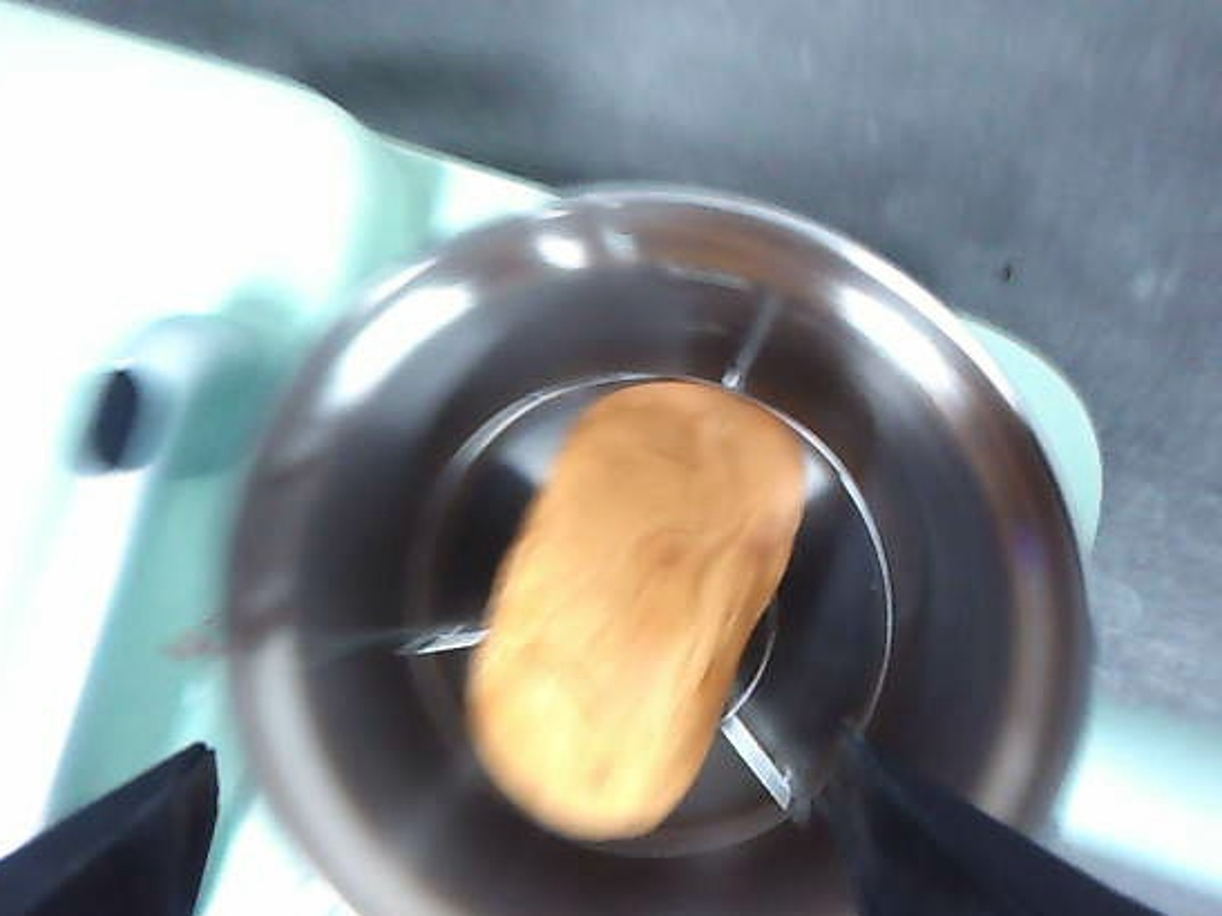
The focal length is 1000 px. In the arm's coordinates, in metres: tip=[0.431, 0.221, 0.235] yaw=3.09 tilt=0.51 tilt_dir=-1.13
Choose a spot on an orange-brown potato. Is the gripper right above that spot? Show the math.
Orange-brown potato: pixel (642, 599)
Spot straight below the gripper: (622, 715)
Offset right in the image ≈ 0.004 m
Offset up in the image ≈ 0.022 m
Image right, in the arm's axes = (cos(yaw), sin(yaw)) = (cos(3.09), sin(3.09)) = (-0.999, 0.052)
Image up, in the arm's axes = (-sin(yaw), cos(yaw)) = (-0.052, -0.999)
Move = offset right * image right + offset up * image up = 0.004 * (-0.999, 0.052) + 0.022 * (-0.052, -0.999) = (-0.005, -0.022) m
Target = tip + move = (0.431, 0.221) + (-0.005, -0.022) = (0.426, 0.199) m
Length of the move = sqrt((-0.005)^2 + (-0.022)^2) = 0.023 m
Lined up (within 0.02 m)? 0.023 >= 0.02, so no
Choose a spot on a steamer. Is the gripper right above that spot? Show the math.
Steamer: pixel (957, 403)
Spot straight below the gripper: (622, 715)
Offset right in the image ≈ 0.056 m
Offset up in the image ≈ 0.054 m
Image right, in the arm's axes = (cos(yaw), sin(yaw)) = (cos(3.09), sin(3.09)) = (-0.999, 0.052)
Image up, in the arm's axes = (-sin(yaw), cos(yaw)) = (-0.052, -0.999)
Move = offset right * image right + offset up * image up = 0.056 * (-0.999, 0.052) + 0.054 * (-0.052, -0.999) = (-0.059, -0.051) m
Target = tip + move = (0.431, 0.221) + (-0.059, -0.051) = (0.372, 0.170) m
Length of the move = sqrt((-0.059)^2 + (-0.051)^2) = 0.078 m
Lined up (within 0.02 m)? 0.078 >= 0.02, so no
